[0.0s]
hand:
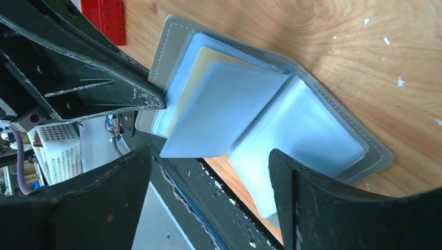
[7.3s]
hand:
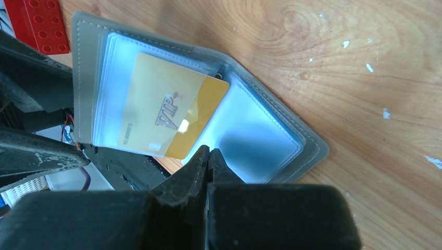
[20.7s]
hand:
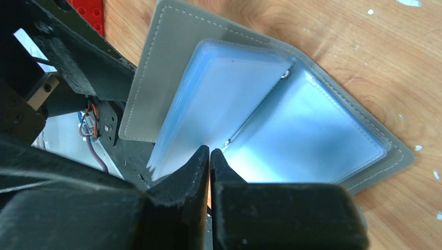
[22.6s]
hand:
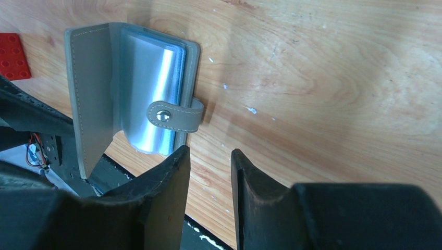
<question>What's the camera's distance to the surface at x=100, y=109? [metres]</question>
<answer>0.170 meters.</answer>
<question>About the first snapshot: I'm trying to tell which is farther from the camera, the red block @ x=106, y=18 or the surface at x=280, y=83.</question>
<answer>The red block @ x=106, y=18.</answer>
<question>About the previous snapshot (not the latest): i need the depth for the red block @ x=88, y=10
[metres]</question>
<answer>0.252 meters.</answer>
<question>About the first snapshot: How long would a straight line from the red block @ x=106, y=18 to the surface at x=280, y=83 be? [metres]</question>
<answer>0.290 meters.</answer>
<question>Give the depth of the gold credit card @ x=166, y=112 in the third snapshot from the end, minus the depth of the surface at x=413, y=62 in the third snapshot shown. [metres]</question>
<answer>0.040 meters.</answer>
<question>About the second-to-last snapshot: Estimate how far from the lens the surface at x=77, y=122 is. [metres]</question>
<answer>0.446 meters.</answer>
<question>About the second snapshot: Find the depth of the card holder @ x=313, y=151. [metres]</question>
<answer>0.117 meters.</answer>
